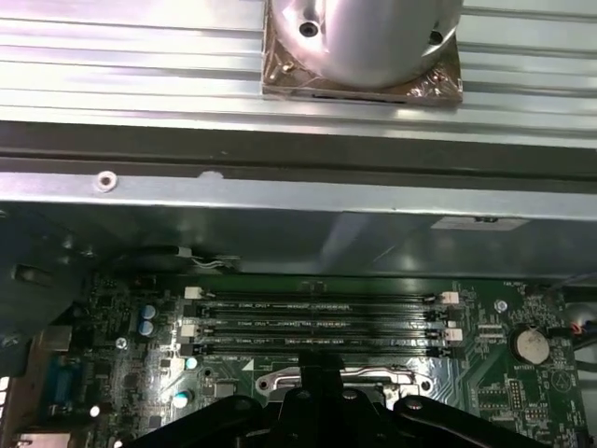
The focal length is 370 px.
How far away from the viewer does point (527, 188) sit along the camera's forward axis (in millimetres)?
89

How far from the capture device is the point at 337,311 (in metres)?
0.225

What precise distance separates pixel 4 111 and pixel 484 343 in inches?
14.32

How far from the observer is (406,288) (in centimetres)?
23.1

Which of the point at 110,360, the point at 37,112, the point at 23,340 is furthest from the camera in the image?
the point at 37,112

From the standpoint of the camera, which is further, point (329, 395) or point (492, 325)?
point (492, 325)

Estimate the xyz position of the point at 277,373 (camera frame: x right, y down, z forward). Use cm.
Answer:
(-1.2, 8.4, 21.3)

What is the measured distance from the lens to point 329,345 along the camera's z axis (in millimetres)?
218

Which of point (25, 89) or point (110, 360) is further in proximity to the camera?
point (25, 89)

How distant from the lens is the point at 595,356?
0.798ft

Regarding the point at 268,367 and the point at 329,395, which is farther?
the point at 268,367

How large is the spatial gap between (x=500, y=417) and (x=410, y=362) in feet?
0.201

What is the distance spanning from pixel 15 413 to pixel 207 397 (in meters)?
0.091

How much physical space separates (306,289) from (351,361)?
0.163ft

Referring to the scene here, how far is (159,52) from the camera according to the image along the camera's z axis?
0.285 meters

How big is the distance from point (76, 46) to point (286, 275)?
0.241 metres

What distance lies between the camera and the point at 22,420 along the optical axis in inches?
7.09

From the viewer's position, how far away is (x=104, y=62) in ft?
0.913

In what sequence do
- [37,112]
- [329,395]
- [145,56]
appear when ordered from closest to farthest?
[329,395] → [37,112] → [145,56]

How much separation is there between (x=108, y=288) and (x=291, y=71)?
0.203 meters

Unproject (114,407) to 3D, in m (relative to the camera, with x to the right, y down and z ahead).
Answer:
(-0.103, 0.100, 0.205)

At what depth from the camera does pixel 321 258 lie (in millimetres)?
185

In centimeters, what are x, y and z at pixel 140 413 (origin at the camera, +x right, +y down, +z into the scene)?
(-8.9, 10.4, 20.5)
